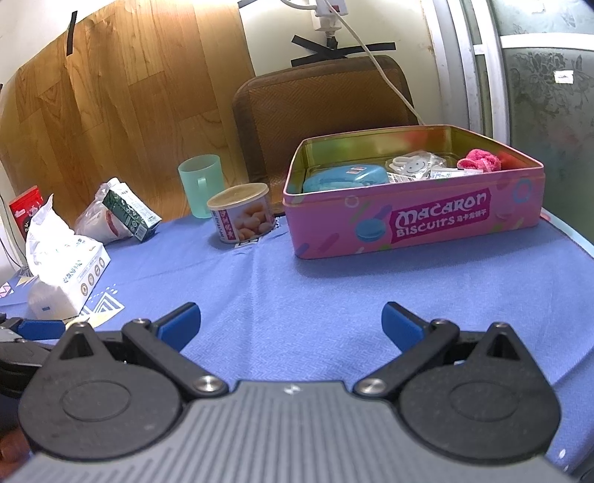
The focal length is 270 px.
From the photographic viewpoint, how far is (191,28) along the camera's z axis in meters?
0.42

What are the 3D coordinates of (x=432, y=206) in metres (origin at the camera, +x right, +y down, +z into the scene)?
(0.133, -0.030, 0.233)

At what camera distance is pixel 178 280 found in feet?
1.00

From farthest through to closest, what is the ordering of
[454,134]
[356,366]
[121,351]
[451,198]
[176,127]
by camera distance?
1. [176,127]
2. [454,134]
3. [451,198]
4. [356,366]
5. [121,351]

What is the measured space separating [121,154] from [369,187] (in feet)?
1.83

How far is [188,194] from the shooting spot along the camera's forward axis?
480 mm

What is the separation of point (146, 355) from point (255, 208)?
28.9 centimetres

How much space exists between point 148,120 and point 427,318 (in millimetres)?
604

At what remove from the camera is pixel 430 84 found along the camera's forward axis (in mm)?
508

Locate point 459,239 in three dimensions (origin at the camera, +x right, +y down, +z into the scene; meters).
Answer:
(0.174, 0.000, 0.246)

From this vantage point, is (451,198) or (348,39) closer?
(451,198)

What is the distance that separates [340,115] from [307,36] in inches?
7.27

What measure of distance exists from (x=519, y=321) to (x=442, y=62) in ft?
1.90

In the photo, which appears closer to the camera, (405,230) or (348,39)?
(405,230)

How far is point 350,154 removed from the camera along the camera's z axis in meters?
0.51

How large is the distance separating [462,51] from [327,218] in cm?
54.4

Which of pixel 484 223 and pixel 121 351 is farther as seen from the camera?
pixel 484 223

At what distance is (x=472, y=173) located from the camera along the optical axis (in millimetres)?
297

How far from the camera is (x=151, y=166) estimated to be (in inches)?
21.63

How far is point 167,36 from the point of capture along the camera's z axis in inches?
16.51

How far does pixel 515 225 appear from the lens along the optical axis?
229mm

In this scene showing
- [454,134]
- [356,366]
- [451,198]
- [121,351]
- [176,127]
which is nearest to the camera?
[121,351]

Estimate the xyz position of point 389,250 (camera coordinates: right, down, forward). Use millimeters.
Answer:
(99, 11, 261)
